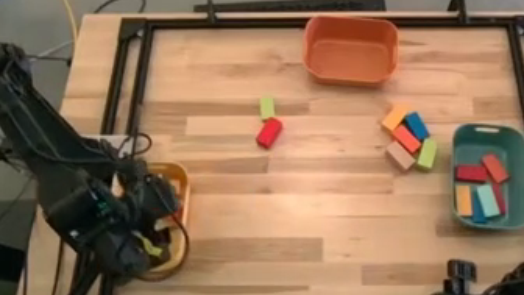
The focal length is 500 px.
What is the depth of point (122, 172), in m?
0.839
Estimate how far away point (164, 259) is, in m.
0.789
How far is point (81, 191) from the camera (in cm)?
65.5
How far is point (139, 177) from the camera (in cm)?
82.5
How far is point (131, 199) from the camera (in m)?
0.775
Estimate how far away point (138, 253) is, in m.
0.698
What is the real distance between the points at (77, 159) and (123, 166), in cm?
10.8
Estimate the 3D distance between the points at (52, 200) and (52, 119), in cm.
21.6
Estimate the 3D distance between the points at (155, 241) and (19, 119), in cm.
28.4
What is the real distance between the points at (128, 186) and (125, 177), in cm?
2.0
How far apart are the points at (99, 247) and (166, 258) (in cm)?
12.6
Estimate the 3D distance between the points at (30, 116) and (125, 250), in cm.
22.4
